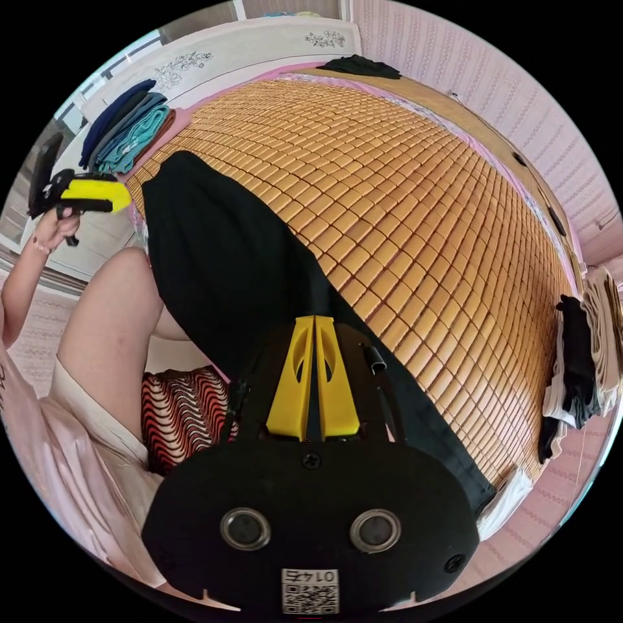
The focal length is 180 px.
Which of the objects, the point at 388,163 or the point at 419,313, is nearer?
the point at 419,313

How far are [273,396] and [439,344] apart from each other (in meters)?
0.24

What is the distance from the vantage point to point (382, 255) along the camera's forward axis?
0.792 ft

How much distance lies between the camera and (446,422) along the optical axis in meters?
0.19

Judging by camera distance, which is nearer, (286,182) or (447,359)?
(447,359)

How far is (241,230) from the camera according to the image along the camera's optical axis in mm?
236

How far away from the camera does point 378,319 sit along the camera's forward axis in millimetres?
225

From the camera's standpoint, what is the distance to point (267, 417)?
0.201 feet

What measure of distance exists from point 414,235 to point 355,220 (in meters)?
0.10

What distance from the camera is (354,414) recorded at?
6.2cm

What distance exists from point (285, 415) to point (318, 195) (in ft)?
1.01

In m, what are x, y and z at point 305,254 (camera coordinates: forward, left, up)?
(0.230, 0.011, 0.084)

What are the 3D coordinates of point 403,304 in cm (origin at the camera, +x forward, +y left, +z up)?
(22.7, -12.0, 1.9)

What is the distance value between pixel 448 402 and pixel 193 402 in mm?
451

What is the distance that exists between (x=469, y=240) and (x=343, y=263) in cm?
24.3

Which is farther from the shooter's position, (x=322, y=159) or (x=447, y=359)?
(x=322, y=159)

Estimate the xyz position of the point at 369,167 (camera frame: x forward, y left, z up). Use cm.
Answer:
(27.2, -10.8, 28.9)

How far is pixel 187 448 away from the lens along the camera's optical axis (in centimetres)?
23.5

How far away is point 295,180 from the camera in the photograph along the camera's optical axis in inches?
10.41

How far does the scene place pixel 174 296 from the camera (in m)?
0.23

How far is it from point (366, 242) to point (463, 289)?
0.17 metres
